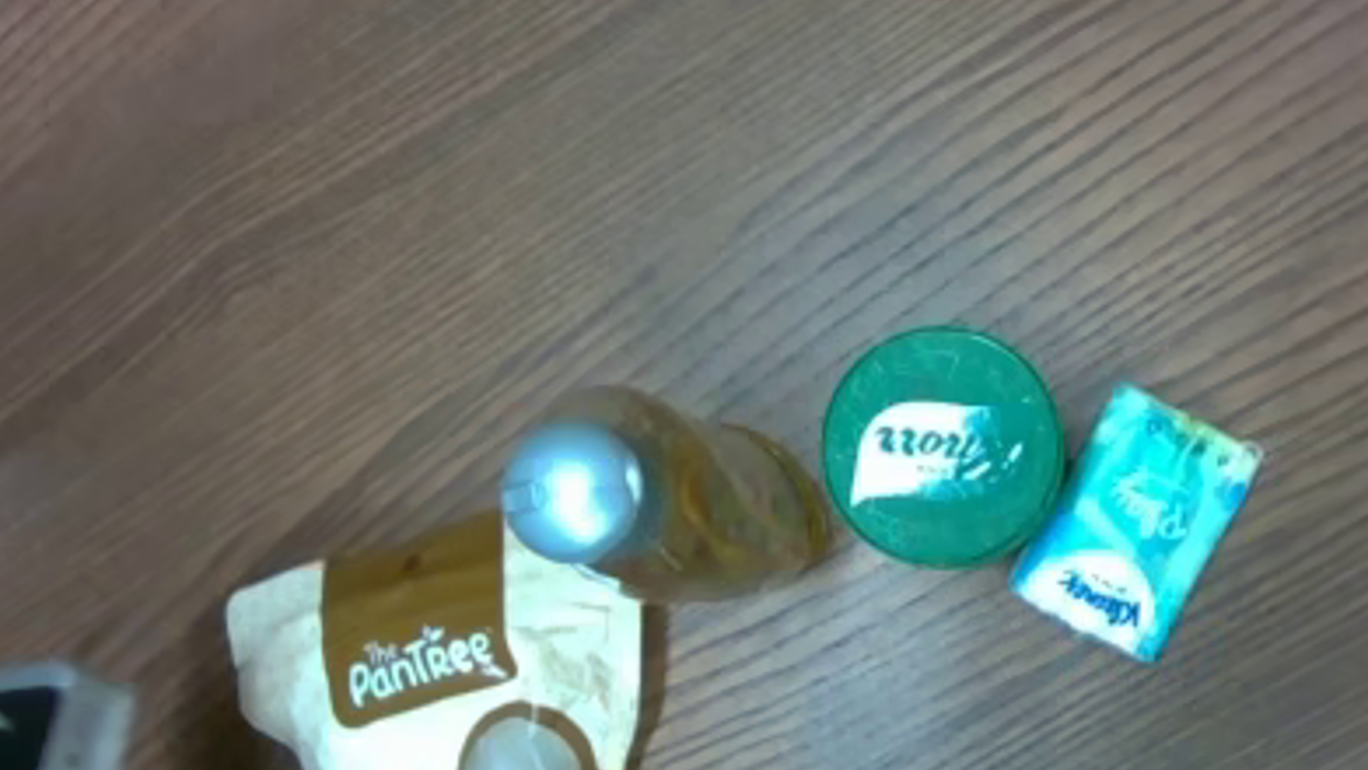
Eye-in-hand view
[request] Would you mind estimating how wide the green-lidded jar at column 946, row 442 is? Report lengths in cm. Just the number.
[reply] 6.3
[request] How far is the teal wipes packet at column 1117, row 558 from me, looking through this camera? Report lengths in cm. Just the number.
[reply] 35.1
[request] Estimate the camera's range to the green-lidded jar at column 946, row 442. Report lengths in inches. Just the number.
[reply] 11.8
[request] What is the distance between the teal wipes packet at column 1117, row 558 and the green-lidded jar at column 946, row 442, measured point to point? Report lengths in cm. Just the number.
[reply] 8.5
